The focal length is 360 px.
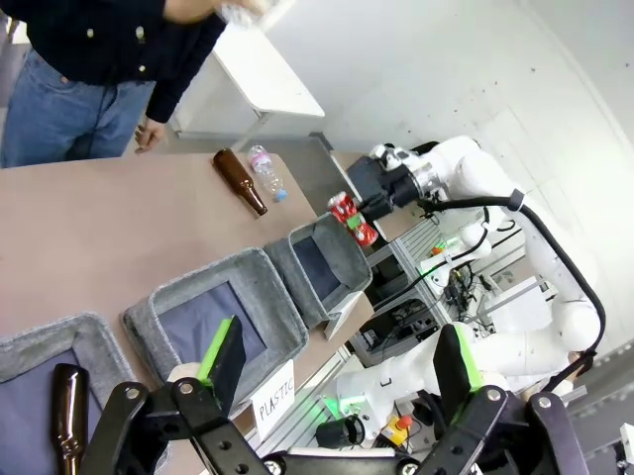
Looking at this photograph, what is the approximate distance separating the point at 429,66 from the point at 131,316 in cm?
319.1

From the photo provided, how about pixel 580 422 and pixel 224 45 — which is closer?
pixel 224 45

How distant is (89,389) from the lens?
0.390m

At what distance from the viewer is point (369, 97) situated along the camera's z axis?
10.624 ft

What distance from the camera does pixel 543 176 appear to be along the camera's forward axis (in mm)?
2596

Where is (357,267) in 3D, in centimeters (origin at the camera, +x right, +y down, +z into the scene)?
(11.4, 7.0, 100.9)

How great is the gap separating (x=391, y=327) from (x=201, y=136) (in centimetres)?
191.5

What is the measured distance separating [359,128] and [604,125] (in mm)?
2333

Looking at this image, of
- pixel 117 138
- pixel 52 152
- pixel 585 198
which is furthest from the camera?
pixel 585 198

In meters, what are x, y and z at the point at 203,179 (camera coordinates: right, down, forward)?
(-0.273, -0.152, 0.830)

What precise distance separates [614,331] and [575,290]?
2.986 m

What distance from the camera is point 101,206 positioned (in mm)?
586

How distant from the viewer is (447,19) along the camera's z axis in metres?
2.665

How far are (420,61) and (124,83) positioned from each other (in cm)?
294.9

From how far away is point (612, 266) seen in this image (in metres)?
2.358

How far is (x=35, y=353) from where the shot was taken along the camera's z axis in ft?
1.140

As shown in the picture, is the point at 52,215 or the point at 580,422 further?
the point at 580,422

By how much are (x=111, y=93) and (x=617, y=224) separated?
3.411m

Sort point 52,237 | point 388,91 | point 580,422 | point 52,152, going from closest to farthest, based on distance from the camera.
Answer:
point 52,237, point 52,152, point 580,422, point 388,91

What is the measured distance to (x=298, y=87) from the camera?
169.1 centimetres

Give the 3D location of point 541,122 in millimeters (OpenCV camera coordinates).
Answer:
(1891, -1016, 2499)

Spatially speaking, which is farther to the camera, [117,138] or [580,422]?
[580,422]

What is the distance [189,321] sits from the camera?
60.5 cm
